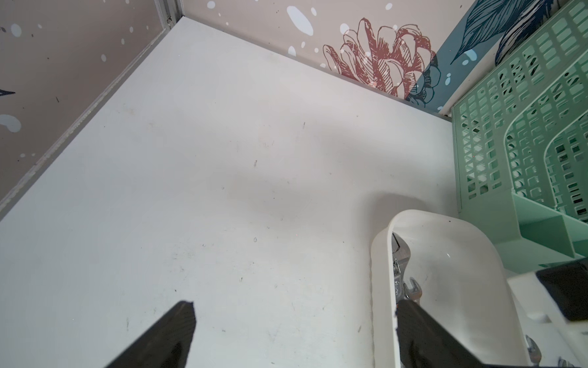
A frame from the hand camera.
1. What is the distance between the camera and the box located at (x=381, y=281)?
It's roughly 10.8 in from the lens.
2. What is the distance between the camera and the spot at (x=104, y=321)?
It's roughly 9.3 in from the lens.
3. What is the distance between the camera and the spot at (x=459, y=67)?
It's roughly 18.0 in from the lens.
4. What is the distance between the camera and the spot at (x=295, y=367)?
It's roughly 10.0 in from the lens.
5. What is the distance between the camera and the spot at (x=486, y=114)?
It's roughly 16.1 in from the lens.
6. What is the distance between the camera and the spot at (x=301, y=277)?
It's roughly 11.6 in from the lens.
